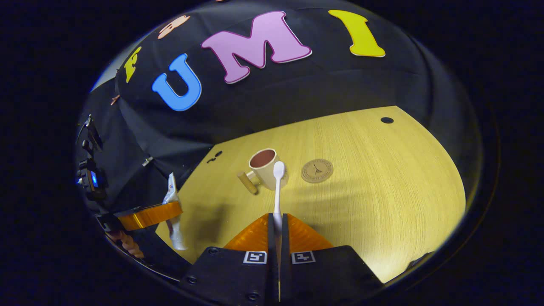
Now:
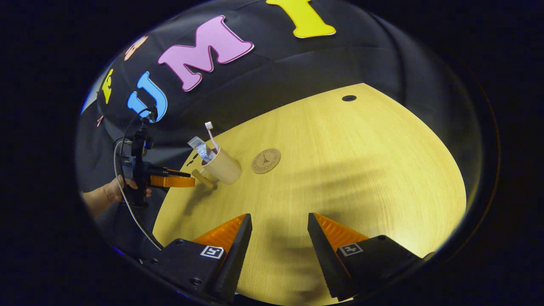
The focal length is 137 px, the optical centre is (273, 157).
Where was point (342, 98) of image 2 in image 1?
[381, 119]
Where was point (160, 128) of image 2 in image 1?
[183, 118]
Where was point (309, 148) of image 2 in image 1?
[360, 163]
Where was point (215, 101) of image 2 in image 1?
[256, 100]
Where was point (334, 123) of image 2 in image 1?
[379, 143]
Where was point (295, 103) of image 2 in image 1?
[335, 116]
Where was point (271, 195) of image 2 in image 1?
[330, 205]
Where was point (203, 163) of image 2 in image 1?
[254, 165]
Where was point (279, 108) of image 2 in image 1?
[318, 118]
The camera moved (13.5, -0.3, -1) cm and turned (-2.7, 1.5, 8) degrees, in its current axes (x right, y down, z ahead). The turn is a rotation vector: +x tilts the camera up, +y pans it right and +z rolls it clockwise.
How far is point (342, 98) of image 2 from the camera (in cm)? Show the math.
In image 1: (381, 119)
Lens distortion: too large to triangulate
Depth ≈ 40.3 cm
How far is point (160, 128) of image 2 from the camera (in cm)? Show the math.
In image 1: (183, 118)
Lens distortion: too large to triangulate
Depth ≈ 61.2 cm
